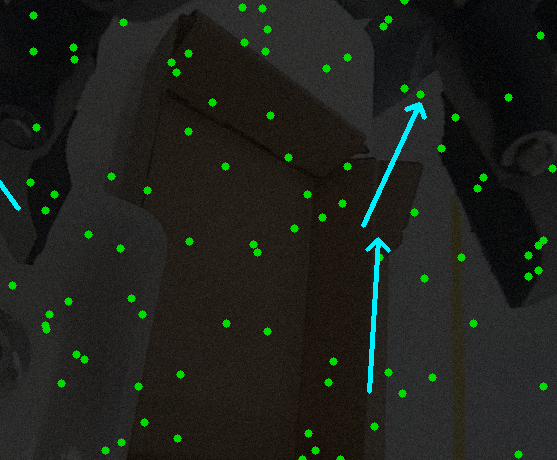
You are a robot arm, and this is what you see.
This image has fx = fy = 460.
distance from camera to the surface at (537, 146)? 8.2 centimetres
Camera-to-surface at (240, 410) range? 36.1 centimetres
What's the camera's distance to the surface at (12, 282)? 27.3 centimetres
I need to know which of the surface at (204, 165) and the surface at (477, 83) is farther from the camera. the surface at (204, 165)
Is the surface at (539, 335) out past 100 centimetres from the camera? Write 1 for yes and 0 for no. 1
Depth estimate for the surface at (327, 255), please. 45.7 centimetres
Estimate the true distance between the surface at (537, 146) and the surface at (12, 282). 28.6 centimetres
